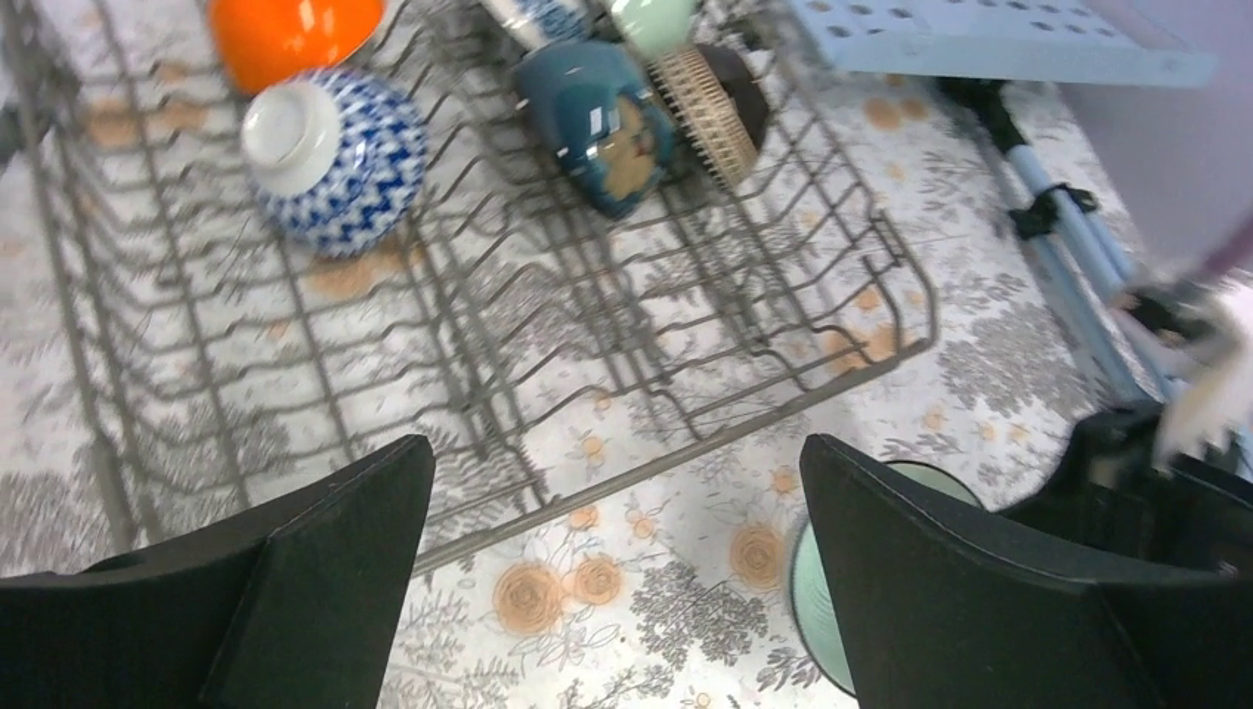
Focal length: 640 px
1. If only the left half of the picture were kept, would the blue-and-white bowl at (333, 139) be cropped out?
no
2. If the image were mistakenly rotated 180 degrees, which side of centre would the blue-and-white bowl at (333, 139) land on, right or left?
right
